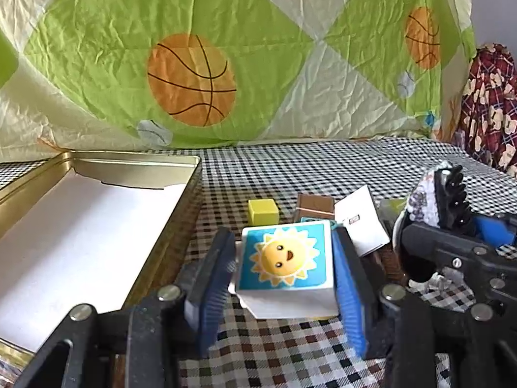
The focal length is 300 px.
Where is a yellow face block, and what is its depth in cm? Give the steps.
Pixel: (263, 212)
Endpoints: (248, 212), (278, 212)
Size in pixels = 278 - 248 = 30 px
True size: about 2.8 cm
Distance = focal length * true size / size in pixels = 300 * 2.8 / 30 = 28.0 cm
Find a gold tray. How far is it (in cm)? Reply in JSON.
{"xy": [160, 264], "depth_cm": 16.8}
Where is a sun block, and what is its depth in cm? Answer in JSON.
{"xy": [285, 264], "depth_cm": 11.0}
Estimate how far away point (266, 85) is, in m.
0.535
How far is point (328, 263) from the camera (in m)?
0.107
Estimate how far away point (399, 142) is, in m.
0.645
